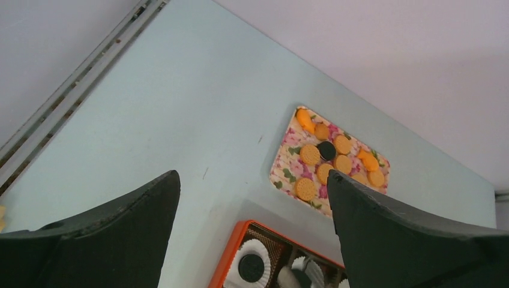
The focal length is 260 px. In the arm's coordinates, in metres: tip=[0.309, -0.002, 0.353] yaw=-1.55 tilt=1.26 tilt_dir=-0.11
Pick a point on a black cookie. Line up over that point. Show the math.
Black cookie: pixel (251, 267)
Spot straight below the gripper: (180, 219)
Gap right in the picture ≈ 0.128 m
Gap up in the picture ≈ -0.080 m
Picture right, in the arm's axes = (cos(yaw), sin(yaw)) = (cos(-1.55), sin(-1.55)) = (0.021, -1.000)
Picture up, in the arm's axes = (-sin(yaw), cos(yaw)) = (1.000, 0.021)
Move = gap right × picture right + gap up × picture up = 0.128 × (0.021, -1.000) + (-0.080) × (1.000, 0.021) = (-0.077, -0.130) m
Target = tip + move = (0.309, -0.002) + (-0.077, -0.130) = (0.232, -0.132) m
Distance to move = √((-0.077)² + (-0.130)²) = 0.151 m
Lined up before moving (within 0.02 m)? 0.151 ≥ 0.02, so no
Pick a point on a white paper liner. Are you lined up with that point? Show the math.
White paper liner: pixel (253, 247)
Spot straight below the gripper: (180, 219)
Gap right in the picture ≈ 0.132 m
Gap up in the picture ≈ -0.047 m
Picture right, in the arm's axes = (cos(yaw), sin(yaw)) = (cos(-1.55), sin(-1.55)) = (0.021, -1.000)
Picture up, in the arm's axes = (-sin(yaw), cos(yaw)) = (1.000, 0.021)
Move = gap right × picture right + gap up × picture up = 0.132 × (0.021, -1.000) + (-0.047) × (1.000, 0.021) = (-0.044, -0.133) m
Target = tip + move = (0.309, -0.002) + (-0.044, -0.133) = (0.265, -0.135) m
Distance to move = √((-0.044)² + (-0.133)²) = 0.140 m
Lined up (within 0.02 m)? 0.140 ≥ 0.02, so no
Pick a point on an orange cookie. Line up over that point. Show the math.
Orange cookie: pixel (310, 153)
Spot straight below the gripper: (180, 219)
Gap right in the picture ≈ 0.265 m
Gap up in the picture ≈ 0.148 m
Picture right, in the arm's axes = (cos(yaw), sin(yaw)) = (cos(-1.55), sin(-1.55)) = (0.021, -1.000)
Picture up, in the arm's axes = (-sin(yaw), cos(yaw)) = (1.000, 0.021)
Move = gap right × picture right + gap up × picture up = 0.265 × (0.021, -1.000) + 0.148 × (1.000, 0.021) = (0.154, -0.262) m
Target = tip + move = (0.309, -0.002) + (0.154, -0.262) = (0.463, -0.264) m
Distance to move = √(0.154² + (-0.262)²) = 0.304 m
Lined up before moving (within 0.02 m)? 0.304 ≥ 0.02, so no
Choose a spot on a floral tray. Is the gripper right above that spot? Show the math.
Floral tray: pixel (289, 170)
Spot straight below the gripper: (180, 219)
Gap right in the picture ≈ 0.215 m
Gap up in the picture ≈ 0.106 m
Picture right, in the arm's axes = (cos(yaw), sin(yaw)) = (cos(-1.55), sin(-1.55)) = (0.021, -1.000)
Picture up, in the arm's axes = (-sin(yaw), cos(yaw)) = (1.000, 0.021)
Move = gap right × picture right + gap up × picture up = 0.215 × (0.021, -1.000) + 0.106 × (1.000, 0.021) = (0.111, -0.213) m
Target = tip + move = (0.309, -0.002) + (0.111, -0.213) = (0.420, -0.215) m
Distance to move = √(0.111² + (-0.213)²) = 0.240 m
Lined up (within 0.02 m)? 0.240 ≥ 0.02, so no
